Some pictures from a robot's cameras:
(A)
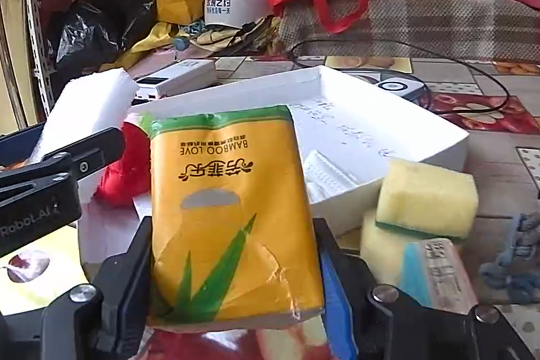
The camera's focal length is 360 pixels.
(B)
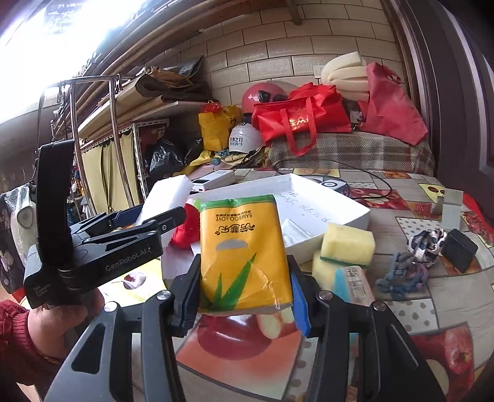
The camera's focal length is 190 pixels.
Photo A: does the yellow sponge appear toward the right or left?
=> right
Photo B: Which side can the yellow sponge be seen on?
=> right
